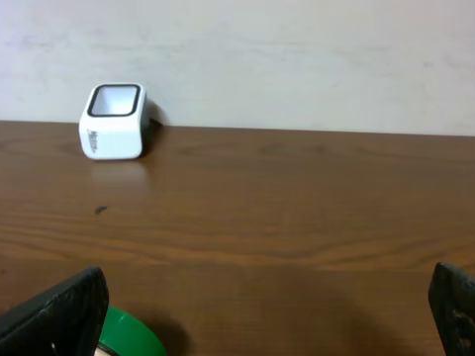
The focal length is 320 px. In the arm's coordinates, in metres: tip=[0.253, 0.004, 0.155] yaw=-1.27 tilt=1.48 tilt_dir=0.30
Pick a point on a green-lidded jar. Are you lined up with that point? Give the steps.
Green-lidded jar: pixel (128, 339)
Where the gripper would land if it went straight down: below the image
Error right in the image ≈ -0.080 m
Error up in the image ≈ 0.051 m
Image right, in the arm's axes = (cos(yaw), sin(yaw)) = (cos(-1.27), sin(-1.27)) = (0.296, -0.955)
Image up, in the arm's axes = (-sin(yaw), cos(yaw)) = (0.955, 0.296)
Move = error right × image right + error up × image up = -0.080 × (0.296, -0.955) + 0.051 × (0.955, 0.296) = (0.025, 0.091) m
Goal = tip + move = (0.253, 0.004) + (0.025, 0.091) = (0.278, 0.095) m
Distance to move = √(0.025² + 0.091²) = 0.094 m
Lined up (within 0.02 m)? 0.094 ≥ 0.02, so no
